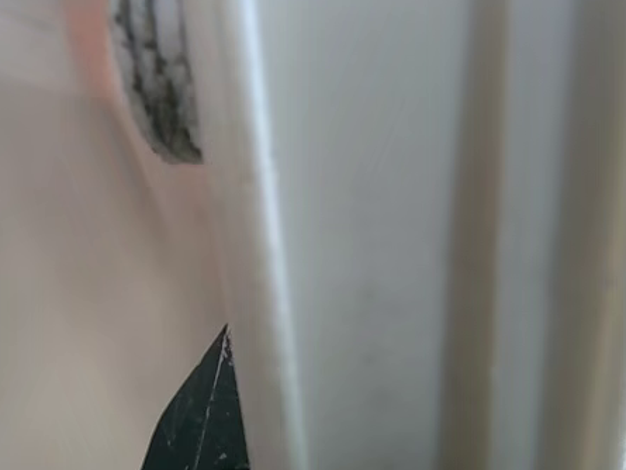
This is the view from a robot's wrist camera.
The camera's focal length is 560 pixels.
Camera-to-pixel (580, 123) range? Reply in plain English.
That's 5.1 cm.
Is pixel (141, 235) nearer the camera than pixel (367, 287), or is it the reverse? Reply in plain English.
Going with pixel (367, 287).
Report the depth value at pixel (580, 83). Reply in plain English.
That's 5.1 cm.
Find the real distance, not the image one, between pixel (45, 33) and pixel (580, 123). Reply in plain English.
approx 29.3 cm
